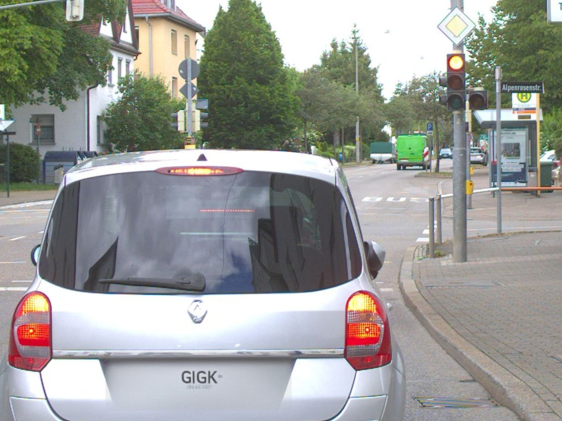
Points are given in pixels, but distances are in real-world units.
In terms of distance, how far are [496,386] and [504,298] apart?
622 centimetres

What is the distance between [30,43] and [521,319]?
51.2m

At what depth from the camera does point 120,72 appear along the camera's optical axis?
7775 cm

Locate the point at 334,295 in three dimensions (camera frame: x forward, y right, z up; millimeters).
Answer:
(6584, 208, -327)

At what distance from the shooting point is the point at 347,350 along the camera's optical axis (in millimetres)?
6547

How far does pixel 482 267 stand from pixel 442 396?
1226 cm

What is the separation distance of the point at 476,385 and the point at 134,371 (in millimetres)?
5598

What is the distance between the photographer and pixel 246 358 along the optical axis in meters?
6.50

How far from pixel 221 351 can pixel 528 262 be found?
694 inches

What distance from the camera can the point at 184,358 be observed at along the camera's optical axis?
6.49 meters

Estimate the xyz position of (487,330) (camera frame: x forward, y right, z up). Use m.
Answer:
(14.50, 1.76, -1.02)

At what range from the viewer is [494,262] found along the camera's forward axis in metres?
24.1

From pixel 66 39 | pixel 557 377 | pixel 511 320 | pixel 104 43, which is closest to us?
pixel 557 377

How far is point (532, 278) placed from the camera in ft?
67.9

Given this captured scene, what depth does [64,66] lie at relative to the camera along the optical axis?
6856 centimetres

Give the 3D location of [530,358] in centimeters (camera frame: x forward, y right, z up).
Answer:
(1236, 182, -107)

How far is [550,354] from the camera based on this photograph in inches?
495

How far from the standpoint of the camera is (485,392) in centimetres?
1131

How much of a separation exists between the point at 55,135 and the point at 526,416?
67.2 m

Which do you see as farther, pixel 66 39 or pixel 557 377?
pixel 66 39

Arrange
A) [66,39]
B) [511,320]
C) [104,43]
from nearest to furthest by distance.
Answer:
[511,320] → [66,39] → [104,43]

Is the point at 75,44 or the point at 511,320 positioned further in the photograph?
the point at 75,44

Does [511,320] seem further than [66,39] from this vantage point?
No
